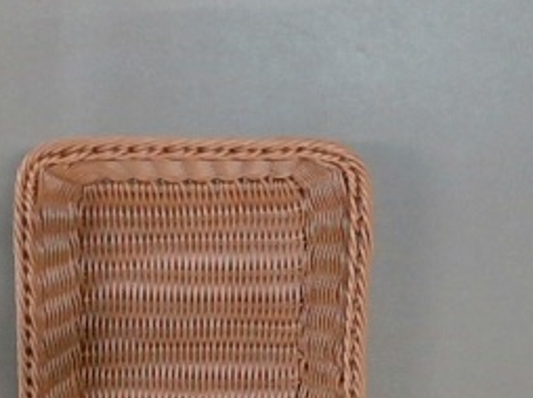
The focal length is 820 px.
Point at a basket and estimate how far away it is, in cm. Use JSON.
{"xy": [194, 273], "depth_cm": 61.5}
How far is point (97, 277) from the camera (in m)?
0.61
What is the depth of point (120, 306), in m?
0.62
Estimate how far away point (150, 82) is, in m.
0.60
